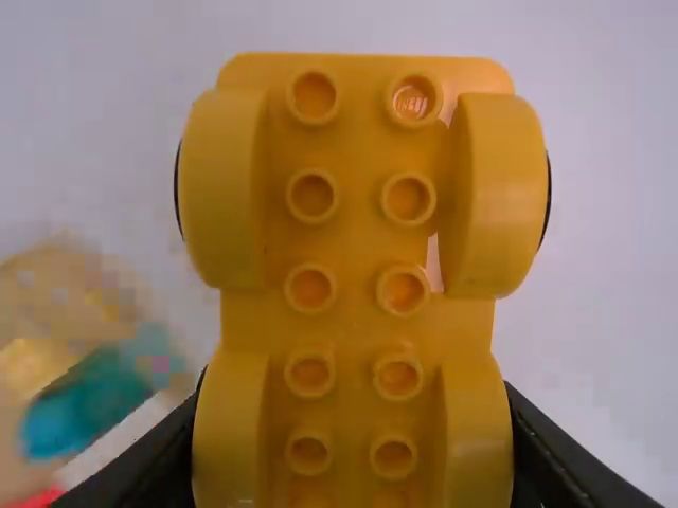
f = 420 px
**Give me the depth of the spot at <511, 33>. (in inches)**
about 8.4 inches

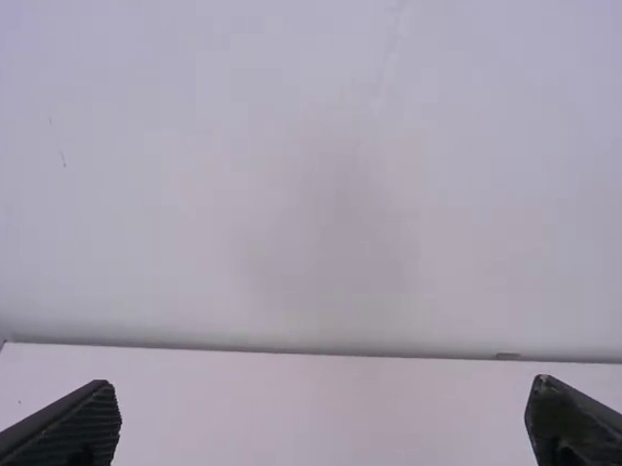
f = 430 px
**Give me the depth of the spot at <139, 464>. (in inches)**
about 13.5 inches

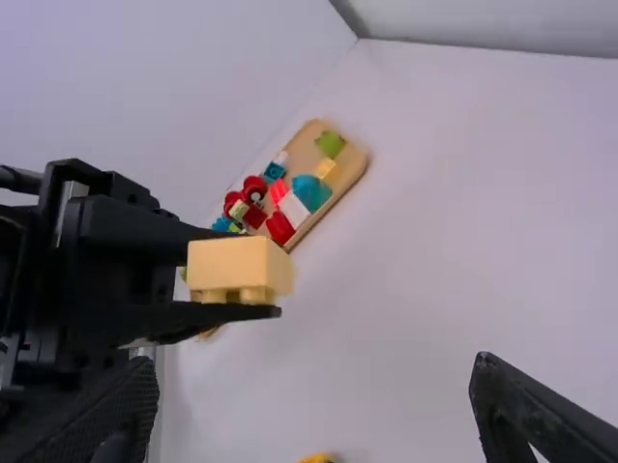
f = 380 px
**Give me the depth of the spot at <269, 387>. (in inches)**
about 16.6 inches

